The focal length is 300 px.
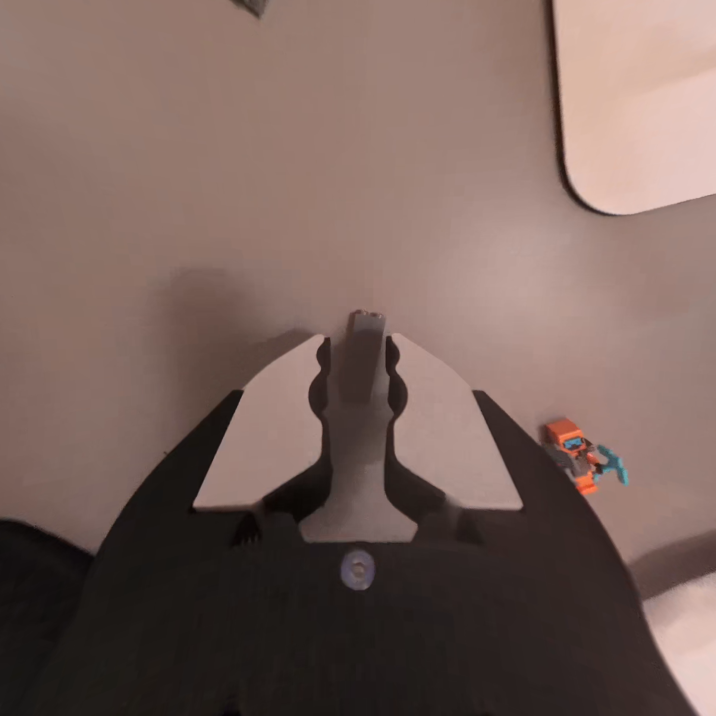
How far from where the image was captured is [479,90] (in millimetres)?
132

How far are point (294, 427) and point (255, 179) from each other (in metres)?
0.13

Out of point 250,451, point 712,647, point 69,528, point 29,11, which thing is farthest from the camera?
point 69,528

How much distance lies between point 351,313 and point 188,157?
0.11 metres

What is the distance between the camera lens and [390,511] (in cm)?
19.1

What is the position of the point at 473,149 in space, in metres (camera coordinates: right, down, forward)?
(0.053, -0.096, 0.138)

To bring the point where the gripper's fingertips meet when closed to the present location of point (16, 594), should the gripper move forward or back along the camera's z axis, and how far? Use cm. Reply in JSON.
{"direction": "forward", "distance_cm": 5.8}

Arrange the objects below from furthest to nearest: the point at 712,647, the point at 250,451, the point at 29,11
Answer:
the point at 712,647 > the point at 29,11 > the point at 250,451

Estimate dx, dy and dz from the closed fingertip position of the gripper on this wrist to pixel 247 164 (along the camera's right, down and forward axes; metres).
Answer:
(-0.053, -0.085, 0.000)

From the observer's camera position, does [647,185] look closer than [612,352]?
Yes

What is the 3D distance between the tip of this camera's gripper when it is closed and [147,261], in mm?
120

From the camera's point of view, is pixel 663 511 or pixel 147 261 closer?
pixel 147 261

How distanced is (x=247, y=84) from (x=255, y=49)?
0.01m

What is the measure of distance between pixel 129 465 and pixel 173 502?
0.17 metres

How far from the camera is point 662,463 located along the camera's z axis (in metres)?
0.17

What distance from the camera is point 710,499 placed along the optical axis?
17.6 cm

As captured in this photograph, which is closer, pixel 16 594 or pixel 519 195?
pixel 519 195

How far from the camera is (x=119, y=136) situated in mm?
144

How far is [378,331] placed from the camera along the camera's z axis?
0.16m

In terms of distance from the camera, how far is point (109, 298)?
0.542 ft

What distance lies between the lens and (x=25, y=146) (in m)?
0.15

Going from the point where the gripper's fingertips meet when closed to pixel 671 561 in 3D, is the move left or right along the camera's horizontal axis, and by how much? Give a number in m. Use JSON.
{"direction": "right", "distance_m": 0.197}

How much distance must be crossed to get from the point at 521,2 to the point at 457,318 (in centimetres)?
13.1

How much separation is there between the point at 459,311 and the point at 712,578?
205mm

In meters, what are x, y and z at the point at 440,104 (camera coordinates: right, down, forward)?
(0.037, -0.113, 0.134)

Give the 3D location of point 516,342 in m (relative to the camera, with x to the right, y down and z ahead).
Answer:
(0.084, -0.008, 0.159)

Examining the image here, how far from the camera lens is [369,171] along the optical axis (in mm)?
142
